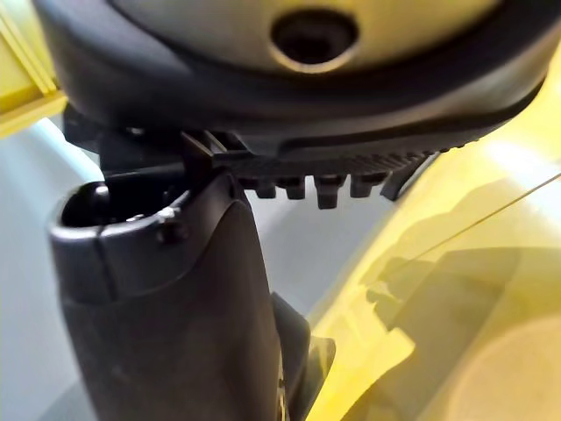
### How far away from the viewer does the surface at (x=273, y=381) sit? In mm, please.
66 mm

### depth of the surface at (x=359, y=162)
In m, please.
0.061 m

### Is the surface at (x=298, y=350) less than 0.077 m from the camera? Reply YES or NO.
NO

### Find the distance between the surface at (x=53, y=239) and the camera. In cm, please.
4.0 cm

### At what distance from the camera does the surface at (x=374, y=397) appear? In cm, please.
9.4 cm

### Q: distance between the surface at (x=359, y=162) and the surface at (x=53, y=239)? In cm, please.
5.9 cm

